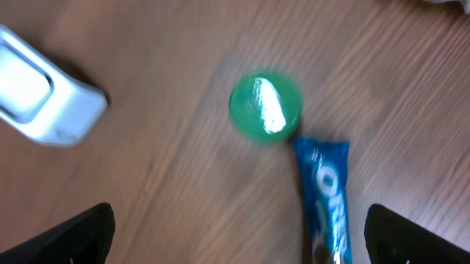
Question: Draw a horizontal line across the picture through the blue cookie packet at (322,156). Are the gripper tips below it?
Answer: Yes.

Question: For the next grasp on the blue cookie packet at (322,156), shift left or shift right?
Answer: Relative to my fingers, the blue cookie packet at (322,156) is on my right.

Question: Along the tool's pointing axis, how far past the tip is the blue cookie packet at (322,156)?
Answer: The forward distance from the fingertips along the approach axis to the blue cookie packet at (322,156) is 6 in.

